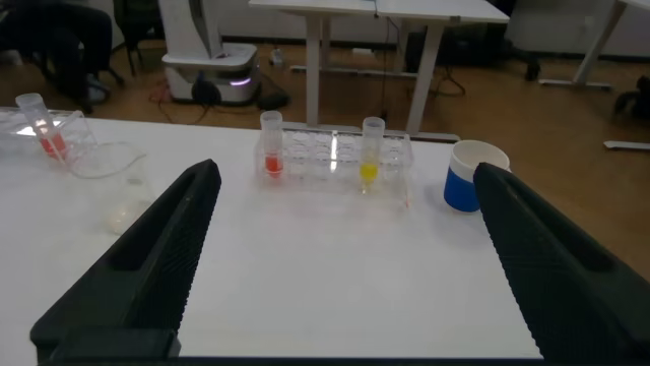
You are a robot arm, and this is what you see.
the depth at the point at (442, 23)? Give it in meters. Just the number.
1.56
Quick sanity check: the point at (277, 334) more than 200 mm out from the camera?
Yes
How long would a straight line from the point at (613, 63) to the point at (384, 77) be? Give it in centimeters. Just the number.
232
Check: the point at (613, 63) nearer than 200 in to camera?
Yes
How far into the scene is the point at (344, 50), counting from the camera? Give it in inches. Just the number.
126
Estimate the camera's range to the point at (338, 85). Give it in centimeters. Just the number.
256
